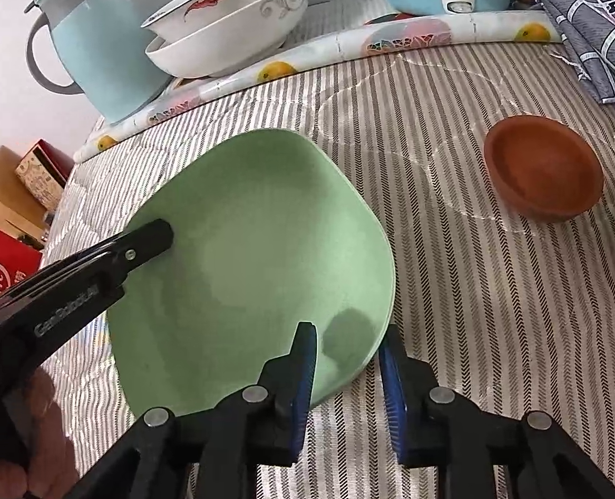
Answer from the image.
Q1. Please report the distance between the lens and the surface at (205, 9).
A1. 9.0 in

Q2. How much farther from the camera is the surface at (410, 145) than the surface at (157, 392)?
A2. 2.3 in

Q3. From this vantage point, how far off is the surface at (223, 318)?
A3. 7.0 in

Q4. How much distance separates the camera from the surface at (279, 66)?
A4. 10.6 in

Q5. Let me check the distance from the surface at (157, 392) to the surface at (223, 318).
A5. 2.3 in

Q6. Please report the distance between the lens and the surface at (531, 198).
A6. 6.1 in

